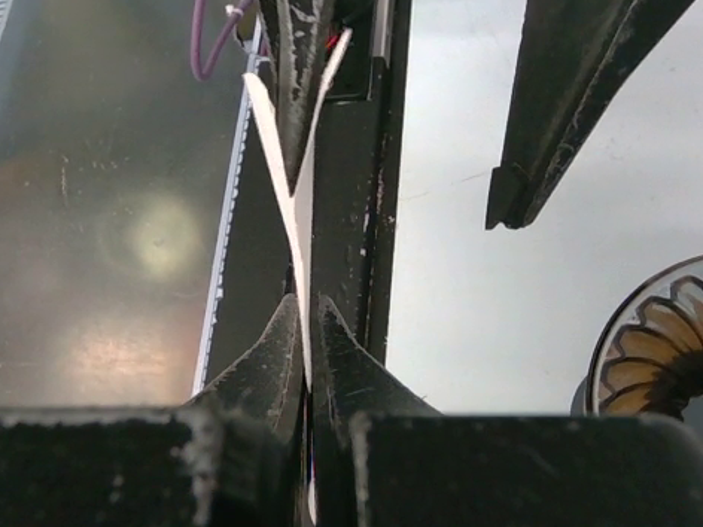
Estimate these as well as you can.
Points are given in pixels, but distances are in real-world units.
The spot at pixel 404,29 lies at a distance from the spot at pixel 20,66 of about 43.7 centimetres.
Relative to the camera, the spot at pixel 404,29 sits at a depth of 50.0 centimetres.
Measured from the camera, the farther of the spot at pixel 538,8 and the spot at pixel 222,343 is the spot at pixel 222,343.
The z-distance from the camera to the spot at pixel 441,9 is 49.5 centimetres.
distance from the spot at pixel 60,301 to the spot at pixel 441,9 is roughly 42.7 centimetres
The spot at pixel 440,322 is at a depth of 42.3 centimetres.
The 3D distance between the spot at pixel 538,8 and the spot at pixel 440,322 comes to 30.1 centimetres.
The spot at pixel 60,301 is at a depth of 51.6 centimetres.
